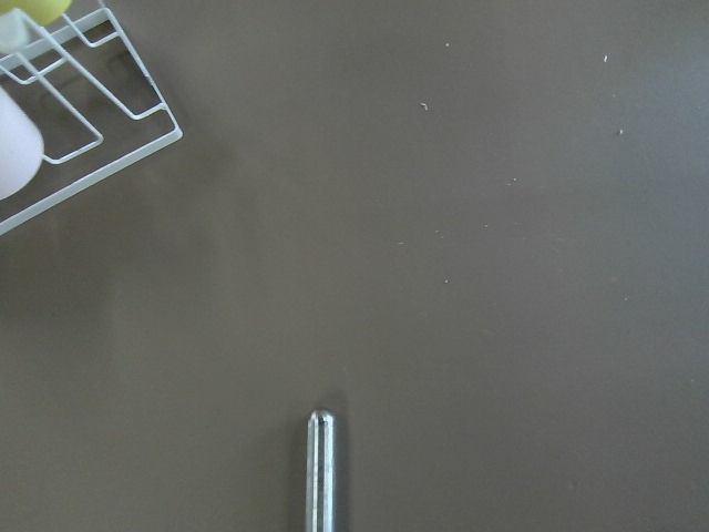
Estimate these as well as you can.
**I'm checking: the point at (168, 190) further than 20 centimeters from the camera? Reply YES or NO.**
YES.

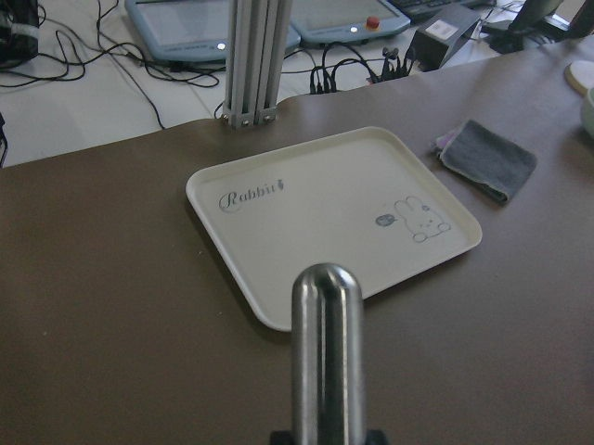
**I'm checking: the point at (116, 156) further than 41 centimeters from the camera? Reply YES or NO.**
YES.

